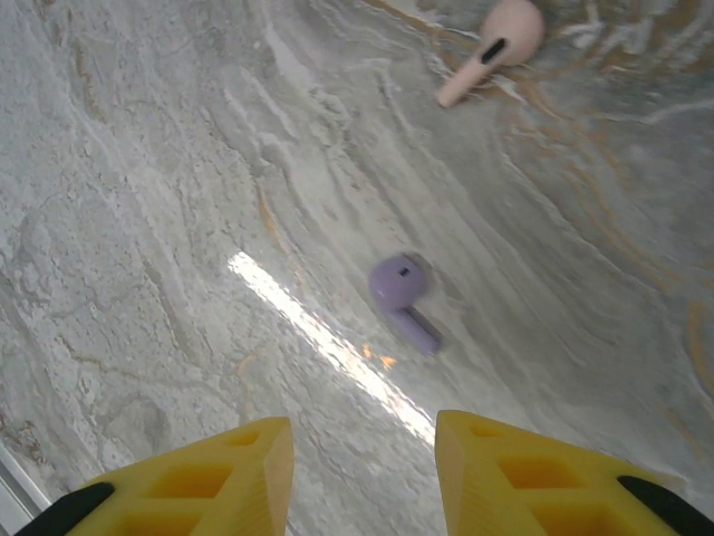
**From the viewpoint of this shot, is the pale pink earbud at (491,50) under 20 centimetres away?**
yes

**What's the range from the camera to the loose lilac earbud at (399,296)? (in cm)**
around 13.2 centimetres

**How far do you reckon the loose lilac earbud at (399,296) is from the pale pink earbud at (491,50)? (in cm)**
around 7.1 centimetres

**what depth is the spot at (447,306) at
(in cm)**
around 13.5 centimetres

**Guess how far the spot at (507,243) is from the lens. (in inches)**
around 5.0 inches

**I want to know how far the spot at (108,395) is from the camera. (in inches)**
around 7.3 inches

